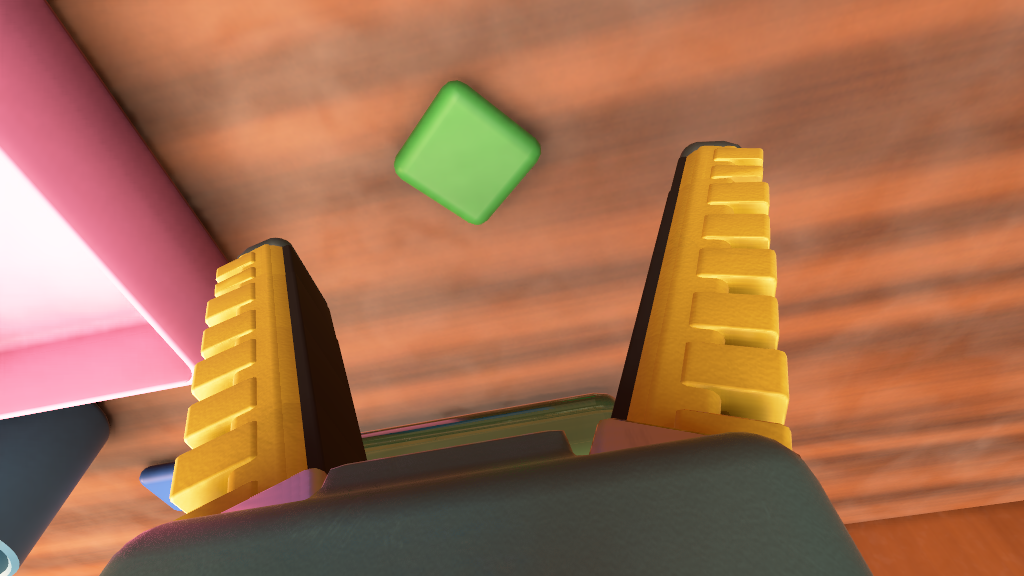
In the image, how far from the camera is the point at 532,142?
0.17m

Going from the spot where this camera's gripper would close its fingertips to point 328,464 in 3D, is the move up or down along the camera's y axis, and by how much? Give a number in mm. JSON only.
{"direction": "down", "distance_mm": 43}

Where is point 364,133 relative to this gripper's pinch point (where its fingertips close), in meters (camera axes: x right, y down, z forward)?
(-0.047, -0.041, 0.037)

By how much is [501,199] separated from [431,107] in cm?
4.1

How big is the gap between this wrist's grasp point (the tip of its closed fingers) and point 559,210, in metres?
0.07

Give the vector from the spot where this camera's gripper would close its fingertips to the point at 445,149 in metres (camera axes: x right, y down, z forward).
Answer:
(-0.016, -0.033, 0.029)

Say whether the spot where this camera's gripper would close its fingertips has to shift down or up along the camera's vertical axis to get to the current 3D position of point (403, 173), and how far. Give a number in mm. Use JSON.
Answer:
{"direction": "up", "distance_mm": 26}

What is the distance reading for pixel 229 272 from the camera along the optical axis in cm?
12.5

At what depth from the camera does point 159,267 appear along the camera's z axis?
0.553 ft

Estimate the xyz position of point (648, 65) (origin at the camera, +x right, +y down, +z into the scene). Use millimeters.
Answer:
(47, -76, 165)

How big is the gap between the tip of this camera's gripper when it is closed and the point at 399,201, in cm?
6.9

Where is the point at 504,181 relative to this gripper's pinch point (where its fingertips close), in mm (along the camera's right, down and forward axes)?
(4, -24, 37)

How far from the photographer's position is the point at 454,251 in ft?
0.68

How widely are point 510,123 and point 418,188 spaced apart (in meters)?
0.04

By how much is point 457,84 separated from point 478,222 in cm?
5.1

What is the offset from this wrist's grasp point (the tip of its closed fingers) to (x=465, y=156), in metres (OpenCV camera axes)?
(-0.009, -0.031, 0.031)

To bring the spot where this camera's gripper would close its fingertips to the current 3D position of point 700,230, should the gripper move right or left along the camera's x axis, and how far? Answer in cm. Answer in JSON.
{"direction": "right", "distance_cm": 4.4}

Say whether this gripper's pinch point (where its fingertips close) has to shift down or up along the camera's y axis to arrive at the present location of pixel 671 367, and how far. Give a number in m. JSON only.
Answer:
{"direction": "down", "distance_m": 0.027}

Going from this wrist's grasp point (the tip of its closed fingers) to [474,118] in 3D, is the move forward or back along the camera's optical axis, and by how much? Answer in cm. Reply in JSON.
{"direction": "forward", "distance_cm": 2.3}

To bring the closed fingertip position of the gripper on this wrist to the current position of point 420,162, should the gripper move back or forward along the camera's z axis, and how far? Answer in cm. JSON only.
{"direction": "forward", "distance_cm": 3.2}
